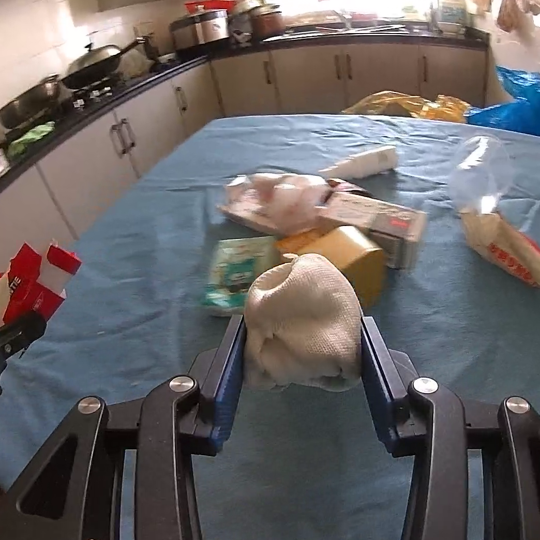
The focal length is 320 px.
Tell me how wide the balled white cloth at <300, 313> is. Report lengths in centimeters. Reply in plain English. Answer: The true width of the balled white cloth at <300, 313> is 4.1 cm.
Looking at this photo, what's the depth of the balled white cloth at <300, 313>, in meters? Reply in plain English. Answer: The balled white cloth at <300, 313> sits 0.108 m from the camera.
